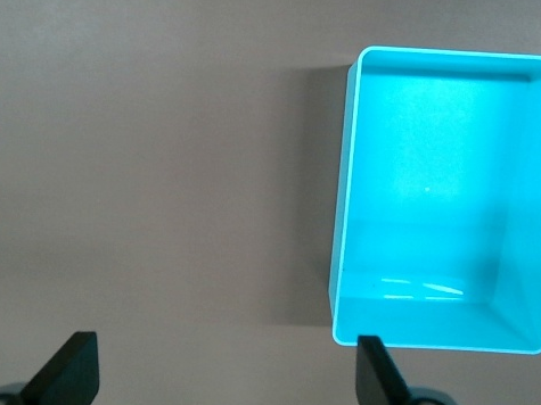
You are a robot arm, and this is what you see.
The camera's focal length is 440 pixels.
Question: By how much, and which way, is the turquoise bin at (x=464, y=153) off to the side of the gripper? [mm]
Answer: Right: 245 mm.

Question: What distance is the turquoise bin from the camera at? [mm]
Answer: 498 mm.

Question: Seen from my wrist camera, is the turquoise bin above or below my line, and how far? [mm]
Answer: Up: 54 mm.

